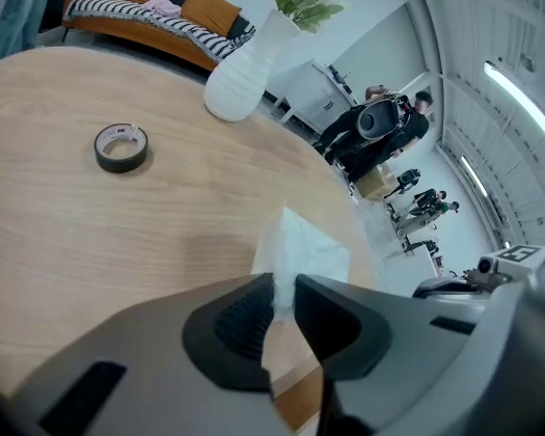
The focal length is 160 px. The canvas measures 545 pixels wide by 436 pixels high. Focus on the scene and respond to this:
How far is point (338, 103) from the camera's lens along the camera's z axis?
1.516m

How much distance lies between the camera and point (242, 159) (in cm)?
24.1

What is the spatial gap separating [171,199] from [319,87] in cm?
191.7

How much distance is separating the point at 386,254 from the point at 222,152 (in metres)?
2.633

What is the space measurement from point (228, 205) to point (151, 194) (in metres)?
0.088

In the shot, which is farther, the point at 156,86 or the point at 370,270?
the point at 370,270

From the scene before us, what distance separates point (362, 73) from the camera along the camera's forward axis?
1575 millimetres

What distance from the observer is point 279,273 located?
11.0 cm

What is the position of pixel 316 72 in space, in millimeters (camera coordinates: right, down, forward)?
(475, -1636, 1291)

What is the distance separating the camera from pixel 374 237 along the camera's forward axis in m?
1.939

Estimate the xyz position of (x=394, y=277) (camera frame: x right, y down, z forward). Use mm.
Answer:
(1502, 786, 1602)

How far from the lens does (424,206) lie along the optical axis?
3.201 metres

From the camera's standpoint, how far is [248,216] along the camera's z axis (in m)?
0.203

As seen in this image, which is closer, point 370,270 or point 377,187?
point 370,270

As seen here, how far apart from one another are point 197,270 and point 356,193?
2.634 m

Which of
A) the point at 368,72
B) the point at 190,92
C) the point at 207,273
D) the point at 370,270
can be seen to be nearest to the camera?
the point at 207,273

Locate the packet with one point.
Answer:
(303, 249)

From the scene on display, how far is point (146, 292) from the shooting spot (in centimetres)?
10.4
